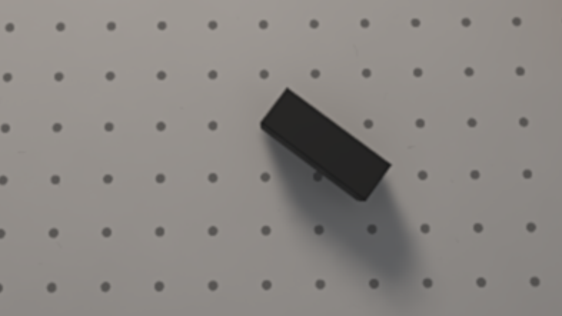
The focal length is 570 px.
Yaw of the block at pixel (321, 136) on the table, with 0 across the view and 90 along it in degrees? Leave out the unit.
37
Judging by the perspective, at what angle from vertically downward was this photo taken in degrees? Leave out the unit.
4
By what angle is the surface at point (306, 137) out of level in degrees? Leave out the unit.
0
